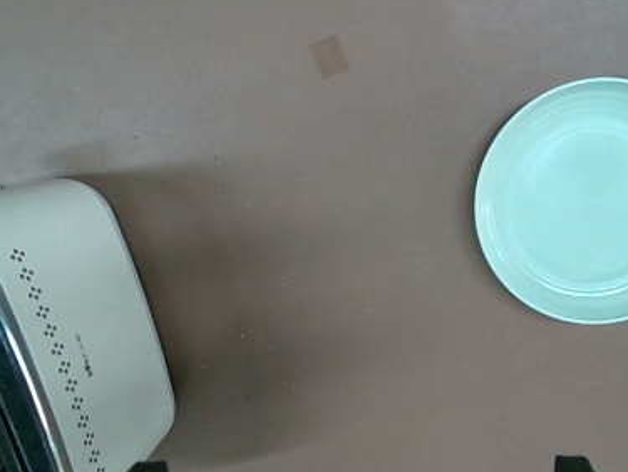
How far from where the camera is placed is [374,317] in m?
0.564

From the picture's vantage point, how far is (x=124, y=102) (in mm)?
563

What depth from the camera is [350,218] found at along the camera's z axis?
550 millimetres

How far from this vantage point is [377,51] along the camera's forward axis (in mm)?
517

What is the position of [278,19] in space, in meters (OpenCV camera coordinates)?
(-0.027, -0.174, 0.526)

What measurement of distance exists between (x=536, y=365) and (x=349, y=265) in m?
0.186

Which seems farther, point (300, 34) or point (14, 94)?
point (14, 94)

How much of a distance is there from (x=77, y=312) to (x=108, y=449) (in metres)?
0.099

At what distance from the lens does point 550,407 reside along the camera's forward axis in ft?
1.817

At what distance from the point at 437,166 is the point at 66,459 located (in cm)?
33.8

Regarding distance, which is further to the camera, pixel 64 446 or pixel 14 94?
pixel 14 94

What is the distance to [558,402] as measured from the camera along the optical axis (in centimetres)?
55.1

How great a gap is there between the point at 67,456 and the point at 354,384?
0.238 metres

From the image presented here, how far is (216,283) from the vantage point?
583 mm

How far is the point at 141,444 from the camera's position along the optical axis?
52.8 centimetres

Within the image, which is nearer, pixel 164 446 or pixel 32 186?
pixel 32 186

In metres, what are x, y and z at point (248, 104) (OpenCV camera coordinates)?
(-0.052, -0.108, 0.545)
